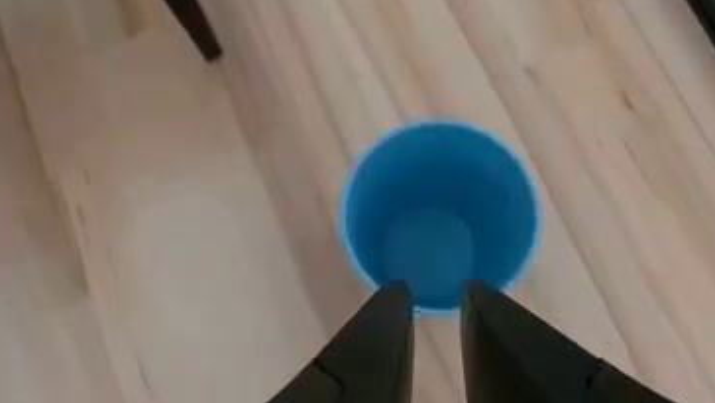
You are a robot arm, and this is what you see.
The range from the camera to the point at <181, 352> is 347 mm.
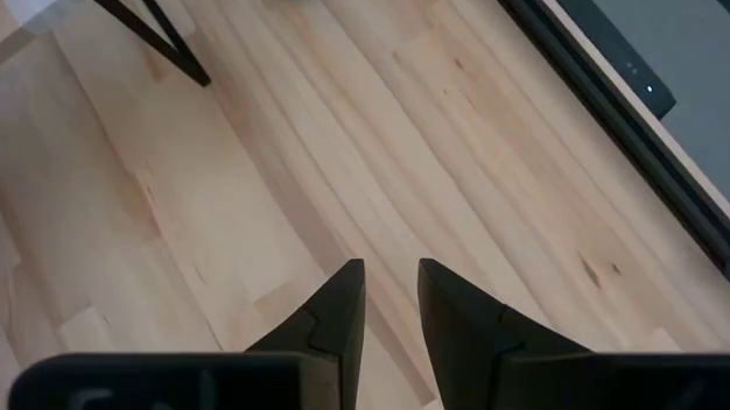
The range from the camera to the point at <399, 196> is 342 mm.
